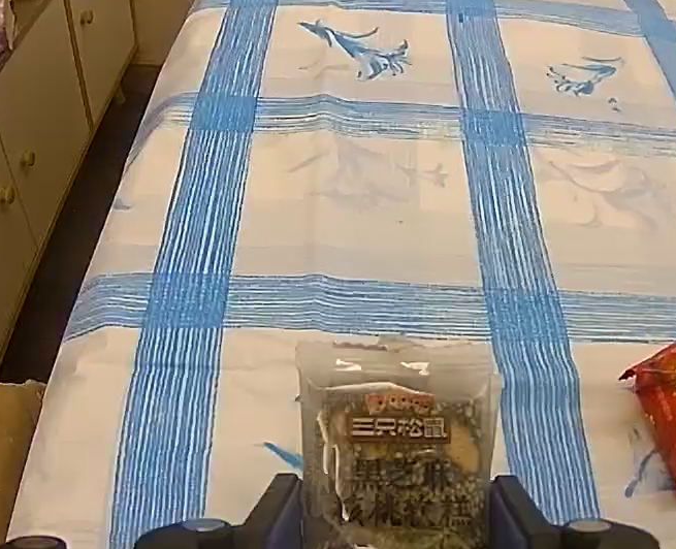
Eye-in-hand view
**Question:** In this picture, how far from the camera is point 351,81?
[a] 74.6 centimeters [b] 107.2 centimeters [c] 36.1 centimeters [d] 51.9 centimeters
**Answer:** c

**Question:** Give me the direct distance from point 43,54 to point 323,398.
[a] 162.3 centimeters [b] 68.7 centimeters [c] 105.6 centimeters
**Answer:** c

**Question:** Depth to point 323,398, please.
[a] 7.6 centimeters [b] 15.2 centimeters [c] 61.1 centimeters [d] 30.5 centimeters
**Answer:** b

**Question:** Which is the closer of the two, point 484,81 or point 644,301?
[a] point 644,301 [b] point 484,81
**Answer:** a

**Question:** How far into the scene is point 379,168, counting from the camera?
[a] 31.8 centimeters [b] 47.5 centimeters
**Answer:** a

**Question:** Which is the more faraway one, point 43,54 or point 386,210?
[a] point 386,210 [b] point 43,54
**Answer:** b

